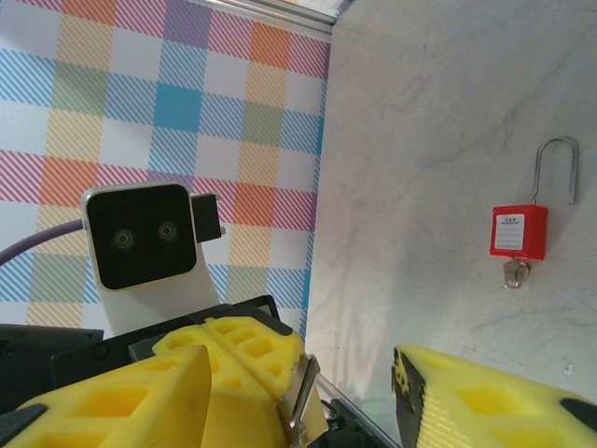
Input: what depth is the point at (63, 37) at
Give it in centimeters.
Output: About 66.0 centimetres.
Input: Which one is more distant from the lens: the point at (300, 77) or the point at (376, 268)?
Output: The point at (300, 77) is deeper.
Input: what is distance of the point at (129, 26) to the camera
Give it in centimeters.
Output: Looks like 69.7 centimetres.
